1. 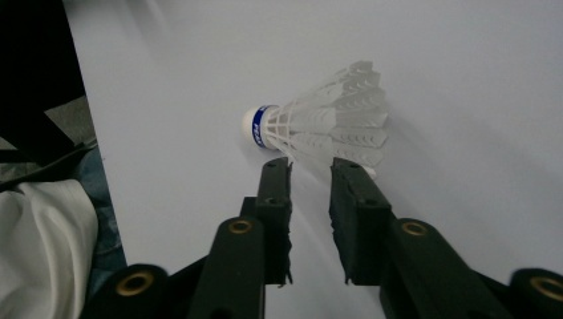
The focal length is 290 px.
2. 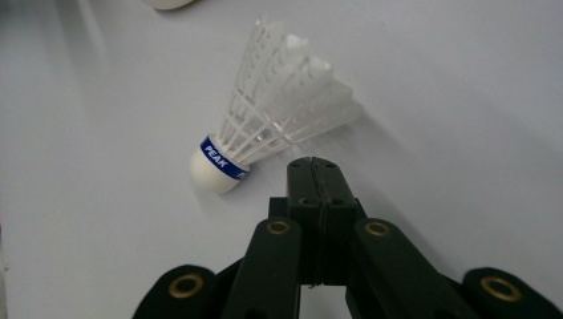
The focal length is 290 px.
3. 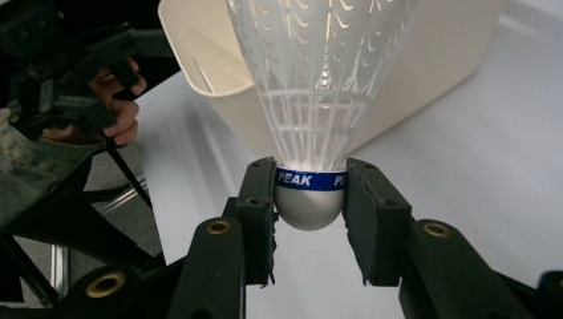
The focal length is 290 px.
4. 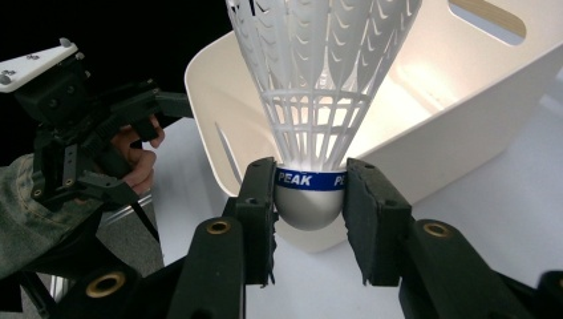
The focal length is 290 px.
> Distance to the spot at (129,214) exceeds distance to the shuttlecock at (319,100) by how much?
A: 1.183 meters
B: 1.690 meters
A: 1.183 meters
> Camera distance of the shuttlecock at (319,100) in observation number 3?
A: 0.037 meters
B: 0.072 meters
B: 0.072 meters
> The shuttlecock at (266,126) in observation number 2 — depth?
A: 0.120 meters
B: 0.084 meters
A: 0.120 meters
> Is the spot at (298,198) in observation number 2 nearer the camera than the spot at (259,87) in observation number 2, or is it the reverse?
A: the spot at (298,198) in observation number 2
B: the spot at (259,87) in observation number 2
A: the spot at (298,198) in observation number 2
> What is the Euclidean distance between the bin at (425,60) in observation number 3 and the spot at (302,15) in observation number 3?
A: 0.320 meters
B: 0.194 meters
B: 0.194 meters
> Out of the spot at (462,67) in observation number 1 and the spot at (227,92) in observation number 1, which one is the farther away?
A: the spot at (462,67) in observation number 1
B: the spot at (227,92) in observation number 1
B: the spot at (227,92) in observation number 1
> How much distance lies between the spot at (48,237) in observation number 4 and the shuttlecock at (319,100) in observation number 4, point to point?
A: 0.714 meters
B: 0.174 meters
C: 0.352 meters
C: 0.352 meters
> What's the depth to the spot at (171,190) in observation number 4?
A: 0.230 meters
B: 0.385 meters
B: 0.385 meters
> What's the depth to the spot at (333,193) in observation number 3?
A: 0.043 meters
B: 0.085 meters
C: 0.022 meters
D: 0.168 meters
B: 0.085 meters
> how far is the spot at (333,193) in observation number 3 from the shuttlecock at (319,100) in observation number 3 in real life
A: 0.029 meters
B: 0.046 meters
A: 0.029 meters
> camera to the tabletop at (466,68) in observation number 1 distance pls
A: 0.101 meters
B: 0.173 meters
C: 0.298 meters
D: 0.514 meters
B: 0.173 meters
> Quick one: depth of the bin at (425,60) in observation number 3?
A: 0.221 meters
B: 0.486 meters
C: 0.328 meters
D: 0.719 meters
A: 0.221 meters
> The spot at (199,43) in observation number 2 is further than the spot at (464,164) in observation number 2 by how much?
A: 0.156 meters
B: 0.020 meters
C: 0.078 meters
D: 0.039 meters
C: 0.078 meters
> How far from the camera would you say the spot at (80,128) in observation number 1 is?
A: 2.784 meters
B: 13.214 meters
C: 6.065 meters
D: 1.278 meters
D: 1.278 meters
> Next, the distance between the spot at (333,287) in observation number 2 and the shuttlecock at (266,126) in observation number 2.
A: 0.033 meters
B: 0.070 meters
B: 0.070 meters
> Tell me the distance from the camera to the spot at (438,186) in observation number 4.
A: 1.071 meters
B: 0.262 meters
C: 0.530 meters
B: 0.262 meters
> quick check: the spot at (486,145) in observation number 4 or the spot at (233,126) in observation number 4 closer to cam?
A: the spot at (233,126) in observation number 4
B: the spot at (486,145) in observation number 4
B: the spot at (486,145) in observation number 4
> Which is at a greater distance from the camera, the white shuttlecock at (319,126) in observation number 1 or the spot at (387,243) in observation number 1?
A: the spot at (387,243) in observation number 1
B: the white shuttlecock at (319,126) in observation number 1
B: the white shuttlecock at (319,126) in observation number 1
